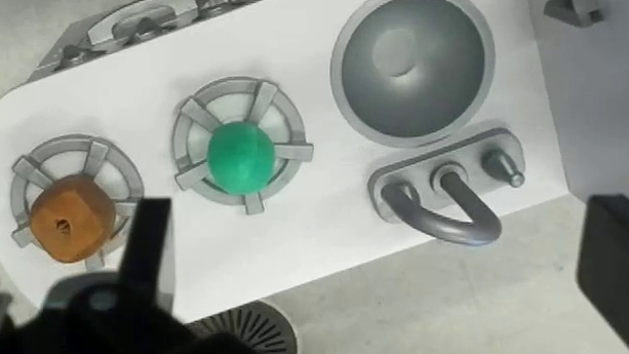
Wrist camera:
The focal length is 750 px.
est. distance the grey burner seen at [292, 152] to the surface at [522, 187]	24.7 centimeters
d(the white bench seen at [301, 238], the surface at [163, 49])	24.6 centimeters
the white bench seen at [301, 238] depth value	79.9 centimeters
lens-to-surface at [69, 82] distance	69.9 centimeters
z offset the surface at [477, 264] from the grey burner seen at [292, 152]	59.6 centimeters
